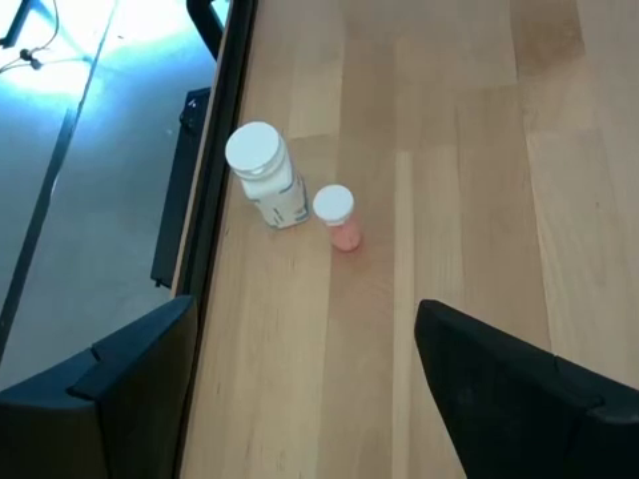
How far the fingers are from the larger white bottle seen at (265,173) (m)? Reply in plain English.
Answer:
The gap between the jaw tips and the larger white bottle seen at (265,173) is about 0.193 metres.
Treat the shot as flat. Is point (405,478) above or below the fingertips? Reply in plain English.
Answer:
Point (405,478) appears below the fingertips in the shot.
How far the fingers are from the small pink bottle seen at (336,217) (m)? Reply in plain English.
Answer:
The gap between the jaw tips and the small pink bottle seen at (336,217) is about 0.174 metres.
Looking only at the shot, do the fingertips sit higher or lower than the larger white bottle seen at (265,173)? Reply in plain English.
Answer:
In the shot, the fingertips appear lower than the larger white bottle seen at (265,173).
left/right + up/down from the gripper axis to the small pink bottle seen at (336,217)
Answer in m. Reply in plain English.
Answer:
The in-plane displacement from the gripper axis to the small pink bottle seen at (336,217) amounts to 0.032 metres right and 0.023 metres down.
